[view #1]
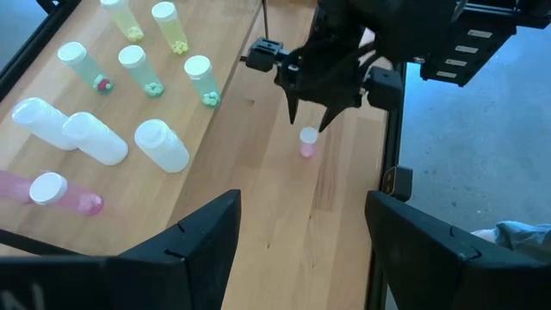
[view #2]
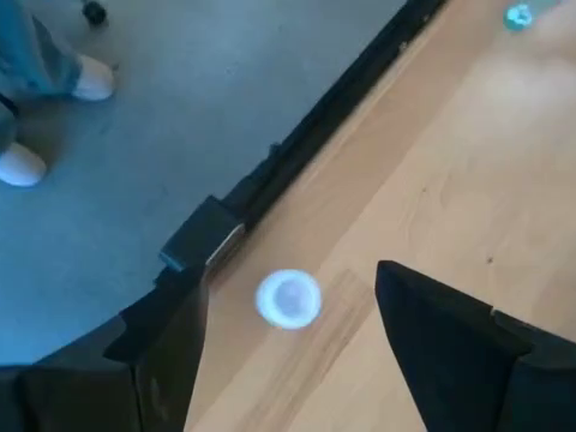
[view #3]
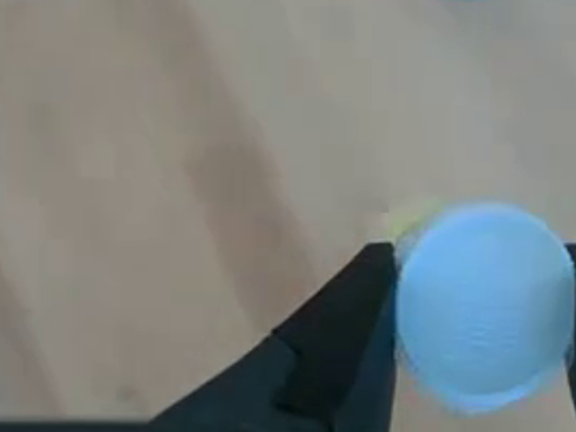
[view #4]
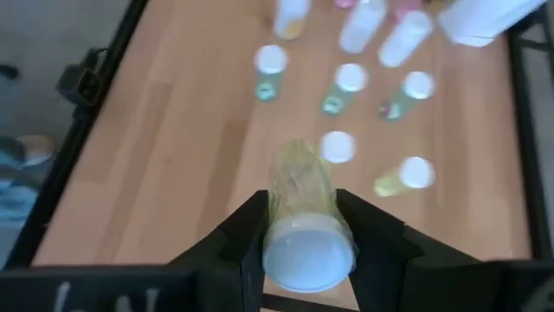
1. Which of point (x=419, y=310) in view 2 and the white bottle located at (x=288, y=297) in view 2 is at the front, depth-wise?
point (x=419, y=310) in view 2
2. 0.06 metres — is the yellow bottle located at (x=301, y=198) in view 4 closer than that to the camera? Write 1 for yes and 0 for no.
0
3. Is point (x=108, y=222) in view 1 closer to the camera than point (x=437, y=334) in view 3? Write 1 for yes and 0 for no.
0
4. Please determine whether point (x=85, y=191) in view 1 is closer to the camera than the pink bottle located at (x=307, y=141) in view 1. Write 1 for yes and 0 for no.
1
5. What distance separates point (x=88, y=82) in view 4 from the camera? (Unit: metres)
0.397
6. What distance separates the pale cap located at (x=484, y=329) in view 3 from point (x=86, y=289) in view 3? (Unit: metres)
0.295
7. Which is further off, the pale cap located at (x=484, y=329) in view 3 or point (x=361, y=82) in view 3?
point (x=361, y=82) in view 3
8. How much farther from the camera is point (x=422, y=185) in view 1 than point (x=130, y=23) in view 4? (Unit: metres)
0.803
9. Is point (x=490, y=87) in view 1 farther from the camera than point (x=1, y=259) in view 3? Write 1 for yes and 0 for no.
1
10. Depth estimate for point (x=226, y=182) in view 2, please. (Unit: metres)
1.093
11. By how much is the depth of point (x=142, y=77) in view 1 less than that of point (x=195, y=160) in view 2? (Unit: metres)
0.777
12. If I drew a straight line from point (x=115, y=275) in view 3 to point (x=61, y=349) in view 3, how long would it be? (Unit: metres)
0.040
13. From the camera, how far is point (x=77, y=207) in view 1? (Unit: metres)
0.253
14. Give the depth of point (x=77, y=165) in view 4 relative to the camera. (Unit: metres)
0.400
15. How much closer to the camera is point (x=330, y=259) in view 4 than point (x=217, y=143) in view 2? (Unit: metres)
1.030
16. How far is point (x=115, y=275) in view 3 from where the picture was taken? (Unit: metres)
0.358
